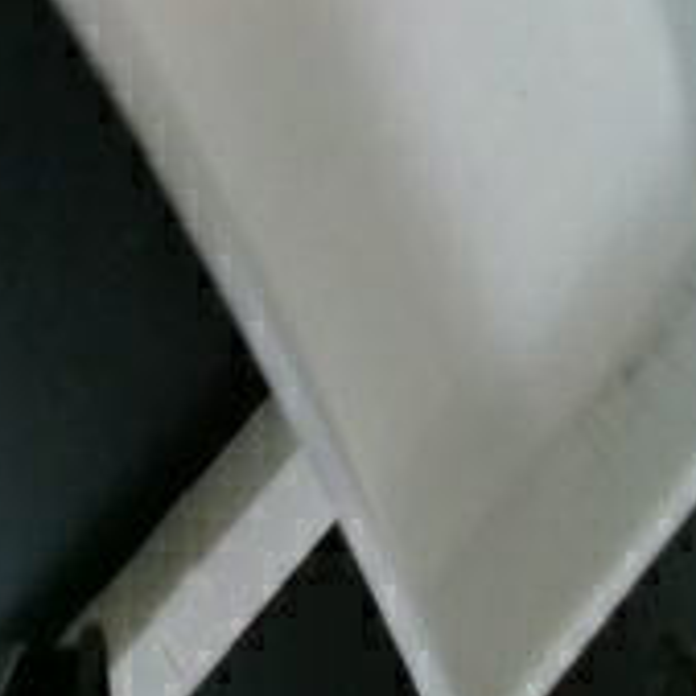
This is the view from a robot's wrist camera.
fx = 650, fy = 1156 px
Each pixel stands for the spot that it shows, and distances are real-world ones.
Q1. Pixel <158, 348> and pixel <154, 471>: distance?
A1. approx 0.023 m

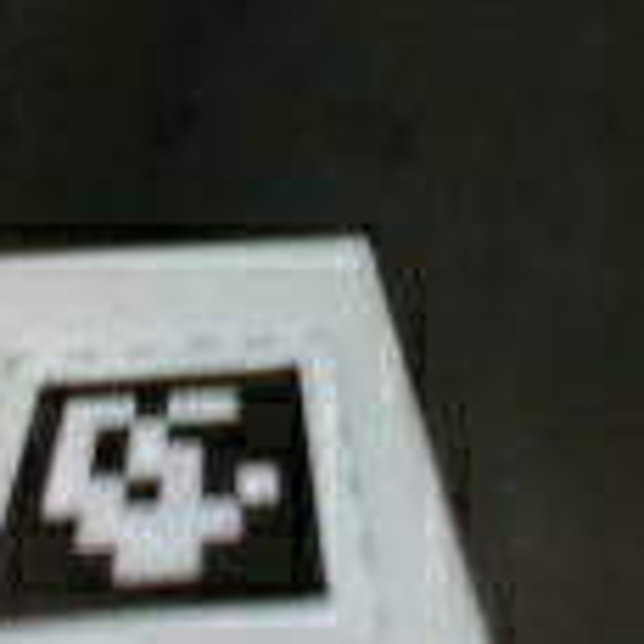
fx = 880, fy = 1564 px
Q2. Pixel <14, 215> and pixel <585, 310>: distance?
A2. approx 0.090 m

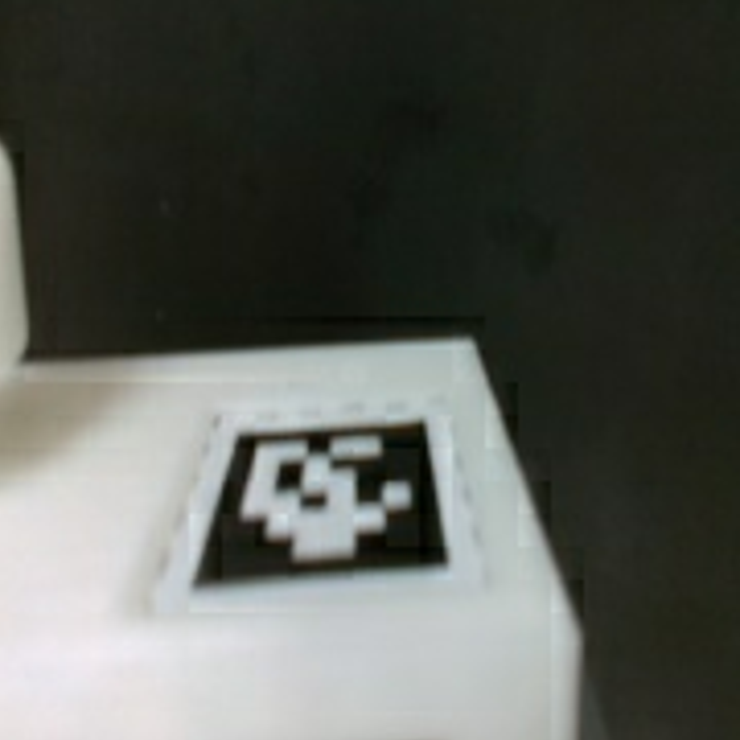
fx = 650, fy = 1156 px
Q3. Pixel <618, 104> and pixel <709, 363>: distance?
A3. approx 0.038 m

